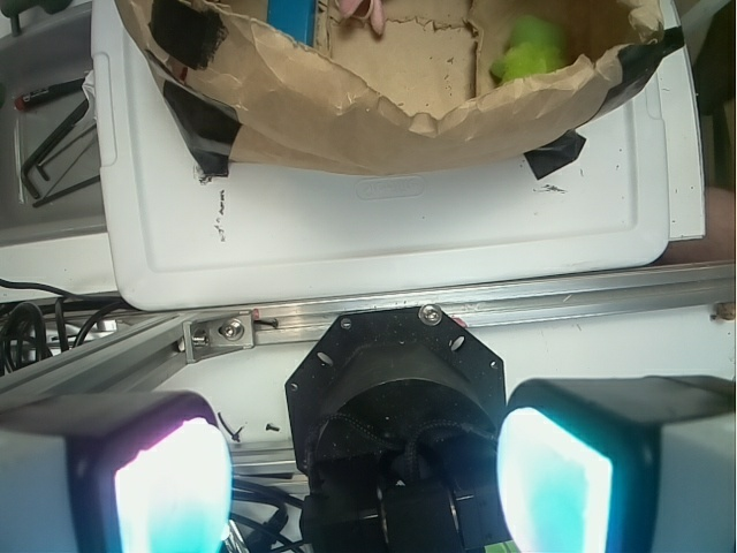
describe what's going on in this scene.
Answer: a robot gripper with brightly lit fingers is looking down over a work area with a metal frame and some loose black cables. beyond it, a brown paper and cardboard container with a few colourful items inside sits on a white plastic lid. off to the left there's a grey tray with some tools in it.
Between the surface at (x=152, y=92) and the surface at (x=301, y=351), what's the distance?
Answer: The surface at (x=301, y=351) lies at a distance from the surface at (x=152, y=92) of about 208 mm.
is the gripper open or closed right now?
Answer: the gripper is open, with a wide gap between its two glowing fingers.
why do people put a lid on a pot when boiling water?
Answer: the lid traps heat and steam, so the water boils faster.
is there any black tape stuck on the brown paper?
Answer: yes, several pieces of it
